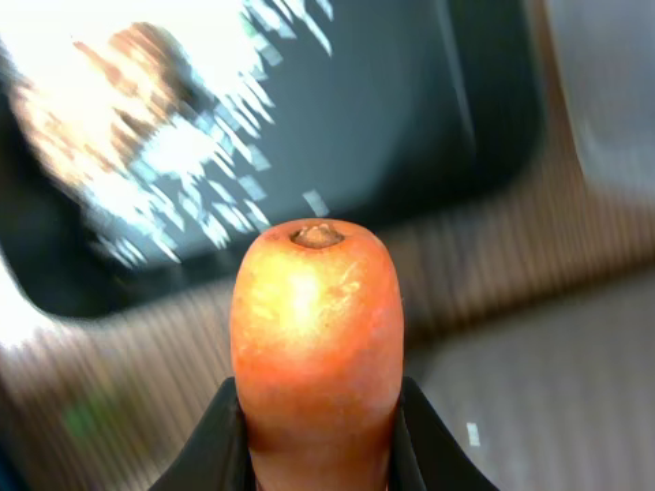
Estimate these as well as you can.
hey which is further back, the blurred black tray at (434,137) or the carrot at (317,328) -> The blurred black tray.
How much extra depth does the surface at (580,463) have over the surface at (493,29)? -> 47 millimeters.
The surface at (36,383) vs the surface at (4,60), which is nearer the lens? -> The surface at (4,60).
